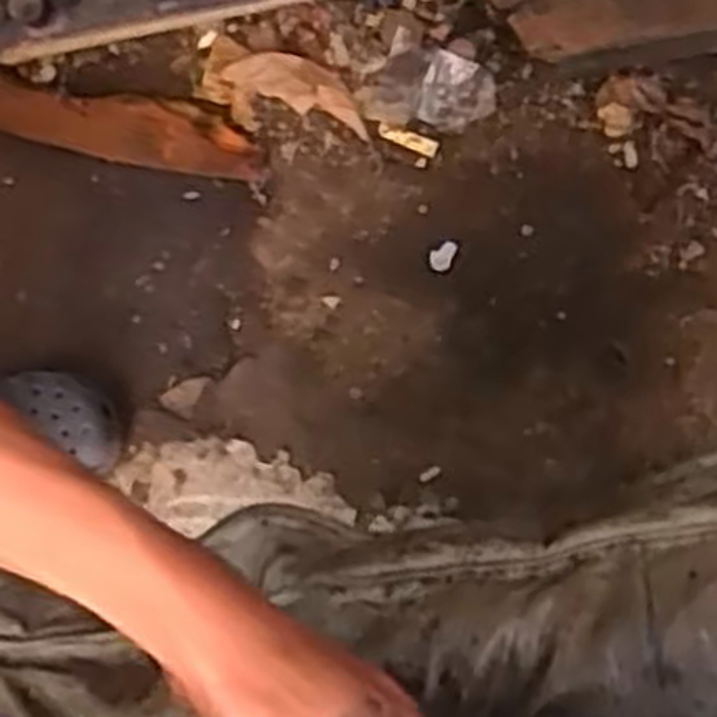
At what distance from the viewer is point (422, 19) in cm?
108.5

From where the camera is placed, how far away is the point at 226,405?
108.6 centimetres

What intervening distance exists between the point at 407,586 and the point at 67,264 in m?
0.678

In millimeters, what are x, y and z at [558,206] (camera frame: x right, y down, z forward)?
(193, -146, 1065)

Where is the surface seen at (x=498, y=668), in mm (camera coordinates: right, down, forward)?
(61, 129, 496)

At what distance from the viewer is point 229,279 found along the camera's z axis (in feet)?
3.592

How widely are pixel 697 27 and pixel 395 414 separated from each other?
45.5cm

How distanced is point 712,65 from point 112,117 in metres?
0.586

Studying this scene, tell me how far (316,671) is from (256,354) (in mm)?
696

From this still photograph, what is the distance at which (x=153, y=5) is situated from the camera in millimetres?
1043

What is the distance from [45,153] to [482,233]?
0.429 metres

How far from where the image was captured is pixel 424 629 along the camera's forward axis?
51.1cm

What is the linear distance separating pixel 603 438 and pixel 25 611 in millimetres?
625

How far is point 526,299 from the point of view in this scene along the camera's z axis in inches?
42.00

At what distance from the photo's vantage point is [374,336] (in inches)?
42.56

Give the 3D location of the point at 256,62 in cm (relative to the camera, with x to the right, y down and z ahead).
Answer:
(-10.0, -28.9, 107.9)

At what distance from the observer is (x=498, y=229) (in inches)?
42.13

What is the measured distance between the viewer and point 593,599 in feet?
1.658
